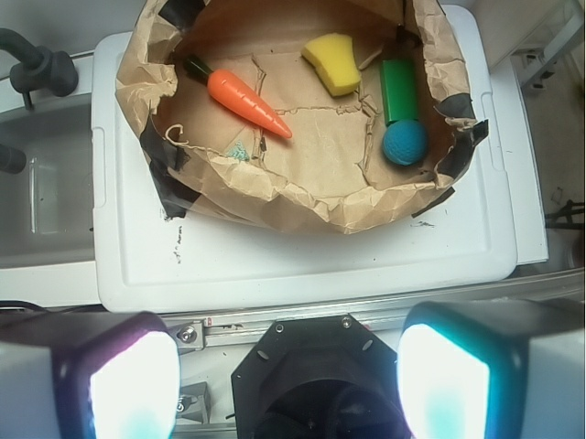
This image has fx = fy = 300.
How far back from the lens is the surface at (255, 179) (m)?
approximately 0.191m
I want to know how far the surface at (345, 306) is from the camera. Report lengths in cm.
approximately 29.2cm
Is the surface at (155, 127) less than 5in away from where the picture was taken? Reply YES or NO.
NO
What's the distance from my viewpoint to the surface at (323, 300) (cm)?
approximately 29.5cm
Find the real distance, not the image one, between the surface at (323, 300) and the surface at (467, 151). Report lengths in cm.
approximately 18.0cm
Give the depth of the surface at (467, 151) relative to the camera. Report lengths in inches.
approximately 7.3in
